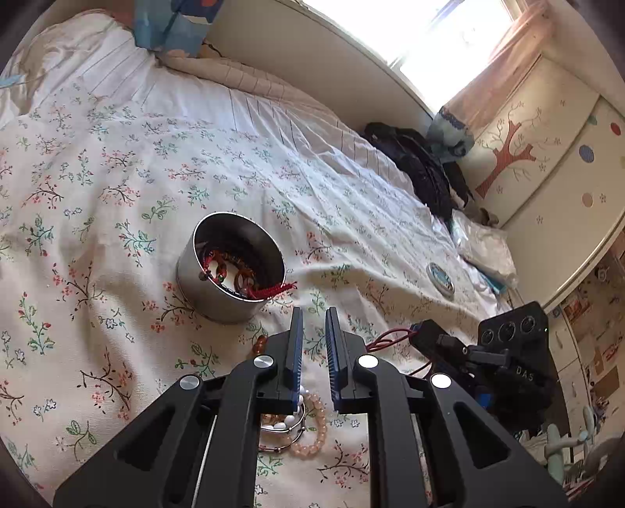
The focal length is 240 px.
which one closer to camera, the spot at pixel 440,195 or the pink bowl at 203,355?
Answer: There isn't a pink bowl in this view.
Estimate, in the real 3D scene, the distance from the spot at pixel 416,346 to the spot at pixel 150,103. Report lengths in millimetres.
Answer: 622 mm
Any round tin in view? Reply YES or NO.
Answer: YES
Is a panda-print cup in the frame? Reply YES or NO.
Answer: NO
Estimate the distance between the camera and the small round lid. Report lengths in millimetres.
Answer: 531 mm
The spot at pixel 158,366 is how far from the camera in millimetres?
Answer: 138 mm
